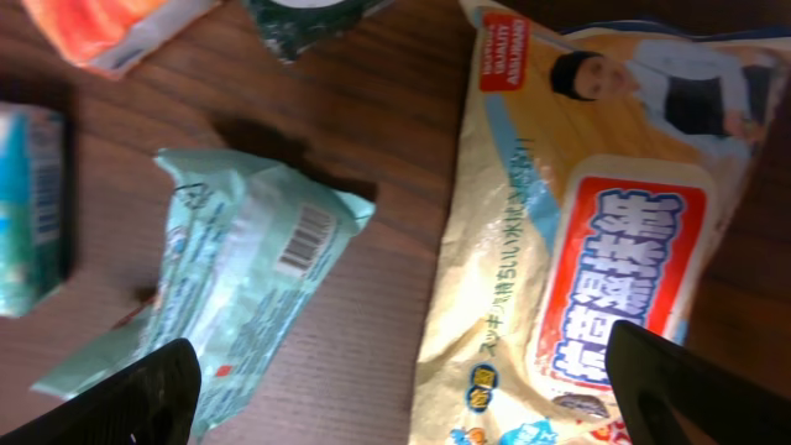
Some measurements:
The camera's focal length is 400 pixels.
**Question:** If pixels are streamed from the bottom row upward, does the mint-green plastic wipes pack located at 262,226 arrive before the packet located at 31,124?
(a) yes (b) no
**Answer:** (a) yes

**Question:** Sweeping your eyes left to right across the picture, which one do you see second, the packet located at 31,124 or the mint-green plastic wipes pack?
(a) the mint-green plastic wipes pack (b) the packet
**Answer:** (a) the mint-green plastic wipes pack

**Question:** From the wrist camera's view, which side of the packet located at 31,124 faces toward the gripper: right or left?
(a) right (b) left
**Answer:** (a) right

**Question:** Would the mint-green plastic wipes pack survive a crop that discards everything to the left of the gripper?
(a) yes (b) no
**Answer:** (b) no

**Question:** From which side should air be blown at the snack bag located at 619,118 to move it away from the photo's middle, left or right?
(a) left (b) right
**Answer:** (a) left

